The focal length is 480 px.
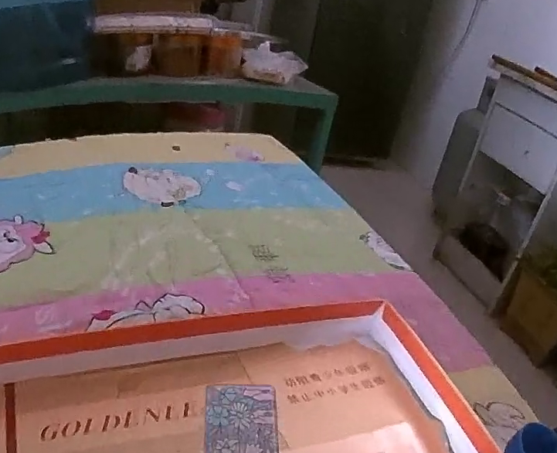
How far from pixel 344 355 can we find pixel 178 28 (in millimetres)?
885

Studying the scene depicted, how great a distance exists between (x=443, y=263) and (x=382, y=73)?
3.451ft

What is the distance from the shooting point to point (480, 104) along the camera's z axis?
5.748ft

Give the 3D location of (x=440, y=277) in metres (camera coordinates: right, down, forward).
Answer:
(0.555, 0.150, 1.559)

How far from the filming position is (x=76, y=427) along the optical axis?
22.4cm

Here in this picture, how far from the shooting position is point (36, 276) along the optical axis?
341 millimetres

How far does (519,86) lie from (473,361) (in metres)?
1.226

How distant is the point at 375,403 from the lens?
285 millimetres

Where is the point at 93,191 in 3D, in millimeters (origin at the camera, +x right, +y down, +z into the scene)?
(-194, -46, 482)

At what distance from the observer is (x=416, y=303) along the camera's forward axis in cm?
41.2

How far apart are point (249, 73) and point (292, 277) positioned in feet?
2.587

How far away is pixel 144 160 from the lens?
58.0 centimetres

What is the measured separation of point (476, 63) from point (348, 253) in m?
2.019

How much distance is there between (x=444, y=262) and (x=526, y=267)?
37.7 cm

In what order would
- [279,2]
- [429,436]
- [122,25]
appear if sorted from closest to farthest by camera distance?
[429,436] < [122,25] < [279,2]

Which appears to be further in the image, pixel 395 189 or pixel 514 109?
pixel 395 189

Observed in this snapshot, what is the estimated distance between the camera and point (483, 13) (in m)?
1.986

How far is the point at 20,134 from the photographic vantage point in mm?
1489

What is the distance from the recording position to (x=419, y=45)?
86.94 inches

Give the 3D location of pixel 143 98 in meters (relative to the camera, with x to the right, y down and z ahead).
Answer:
(-0.268, -0.278, 0.939)

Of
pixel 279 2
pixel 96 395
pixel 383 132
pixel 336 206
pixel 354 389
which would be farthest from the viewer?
pixel 383 132

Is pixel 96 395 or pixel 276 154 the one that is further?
pixel 276 154
